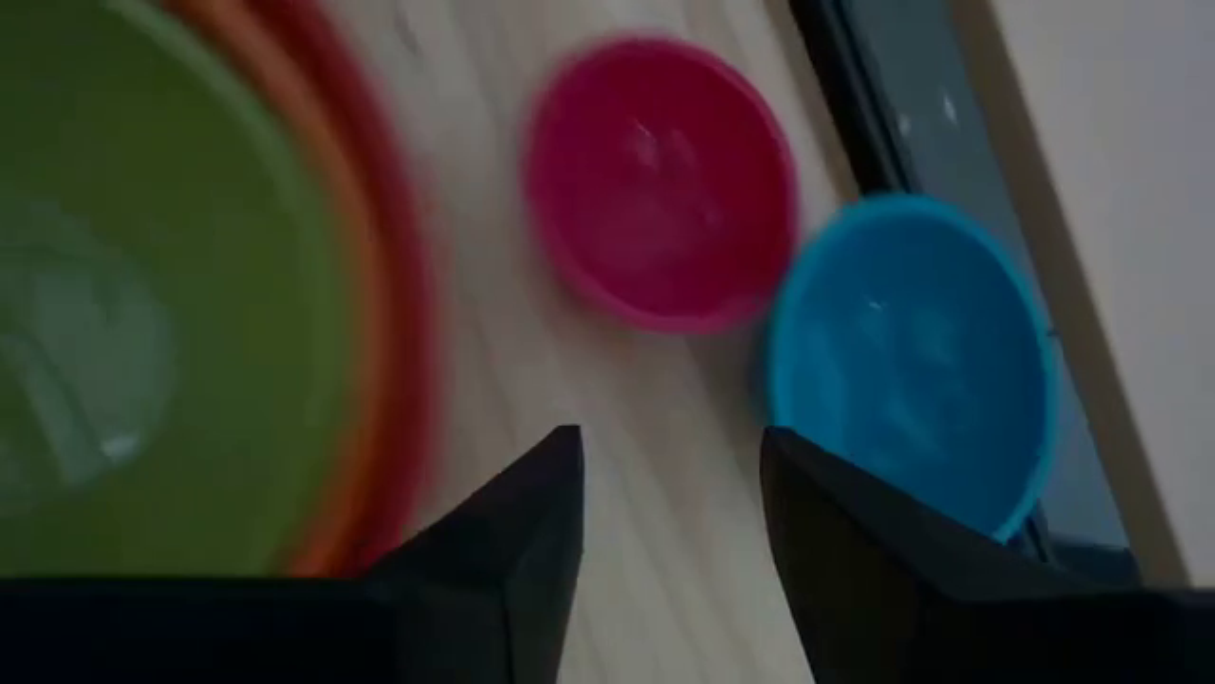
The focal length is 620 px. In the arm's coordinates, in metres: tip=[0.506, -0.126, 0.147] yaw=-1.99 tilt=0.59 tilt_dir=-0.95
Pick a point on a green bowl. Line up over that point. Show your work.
Green bowl: pixel (116, 285)
Going straight down, the gripper lands at: (520, 441)
Offset right in the picture ≈ -0.135 m
Offset up in the picture ≈ 0.050 m
Picture right, in the arm's axes = (cos(yaw), sin(yaw)) = (cos(-1.99), sin(-1.99)) = (-0.407, -0.913)
Picture up, in the arm's axes = (-sin(yaw), cos(yaw)) = (0.913, -0.407)
Move = offset right * picture right + offset up * picture up = -0.135 * (-0.407, -0.913) + 0.050 * (0.913, -0.407) = (0.101, 0.103) m
Target = tip + move = (0.506, -0.126) + (0.101, 0.103) = (0.607, -0.023) m
Length of the move = sqrt(0.101^2 + 0.103^2) = 0.144 m
Lined up already (within 0.02 m)? 0.144 >= 0.02, so no
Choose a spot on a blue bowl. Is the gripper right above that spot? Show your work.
Blue bowl: pixel (908, 350)
Going straight down, the gripper lands at: (520, 441)
Offset right in the picture ≈ 0.179 m
Offset up in the picture ≈ 0.043 m
Picture right, in the arm's axes = (cos(yaw), sin(yaw)) = (cos(-1.99), sin(-1.99)) = (-0.407, -0.913)
Picture up, in the arm's axes = (-sin(yaw), cos(yaw)) = (0.913, -0.407)
Move = offset right * picture right + offset up * picture up = 0.179 * (-0.407, -0.913) + 0.043 * (0.913, -0.407) = (-0.034, -0.181) m
Target = tip + move = (0.506, -0.126) + (-0.034, -0.181) = (0.472, -0.307) m
Length of the move = sqrt((-0.034)^2 + (-0.181)^2) = 0.184 m
Lined up (within 0.02 m)? 0.184 >= 0.02, so no
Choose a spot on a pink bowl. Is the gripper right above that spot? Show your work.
Pink bowl: pixel (659, 177)
Going straight down, the gripper lands at: (520, 441)
Offset right in the picture ≈ 0.058 m
Offset up in the picture ≈ 0.117 m
Picture right, in the arm's axes = (cos(yaw), sin(yaw)) = (cos(-1.99), sin(-1.99)) = (-0.407, -0.913)
Picture up, in the arm's axes = (-sin(yaw), cos(yaw)) = (0.913, -0.407)
Move = offset right * picture right + offset up * picture up = 0.058 * (-0.407, -0.913) + 0.117 * (0.913, -0.407) = (0.083, -0.101) m
Target = tip + move = (0.506, -0.126) + (0.083, -0.101) = (0.589, -0.227) m
Length of the move = sqrt(0.083^2 + (-0.101)^2) = 0.131 m
Lined up (within 0.02 m)? 0.131 >= 0.02, so no
